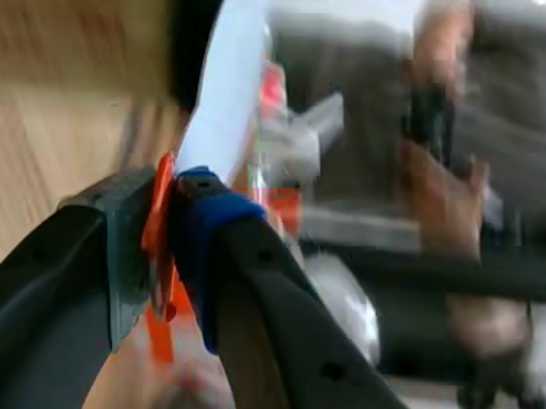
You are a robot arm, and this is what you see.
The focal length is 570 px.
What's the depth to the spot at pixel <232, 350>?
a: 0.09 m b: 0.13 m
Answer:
a
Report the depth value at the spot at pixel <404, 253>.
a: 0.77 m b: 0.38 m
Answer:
a
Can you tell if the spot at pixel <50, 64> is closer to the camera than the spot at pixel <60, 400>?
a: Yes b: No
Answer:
b
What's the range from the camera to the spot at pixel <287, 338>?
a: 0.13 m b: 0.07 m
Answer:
b
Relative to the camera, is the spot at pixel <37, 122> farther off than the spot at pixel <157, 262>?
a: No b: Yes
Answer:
b
